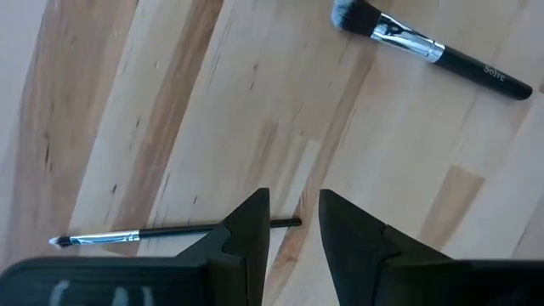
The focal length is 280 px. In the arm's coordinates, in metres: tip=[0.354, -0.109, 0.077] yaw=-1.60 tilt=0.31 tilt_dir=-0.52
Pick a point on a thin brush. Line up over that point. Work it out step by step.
Thin brush: at (174, 231)
Spot straight below the gripper: (273, 177)
Error right in the picture ≈ -0.064 m
Error up in the picture ≈ -0.034 m
Picture right, in the arm's axes = (cos(yaw), sin(yaw)) = (cos(-1.60), sin(-1.60)) = (-0.029, -1.000)
Picture up, in the arm's axes = (-sin(yaw), cos(yaw)) = (1.000, -0.029)
Move = error right * picture right + error up * picture up = -0.064 * (-0.029, -1.000) + (-0.034) * (1.000, -0.029) = (-0.032, 0.065) m
New position = tip + move = (0.354, -0.109) + (-0.032, 0.065) = (0.322, -0.044) m
Distance to move = sqrt((-0.032)^2 + 0.065^2) = 0.072 m
Lined up to begin with (within 0.02 m)? 0.072 >= 0.02, so no
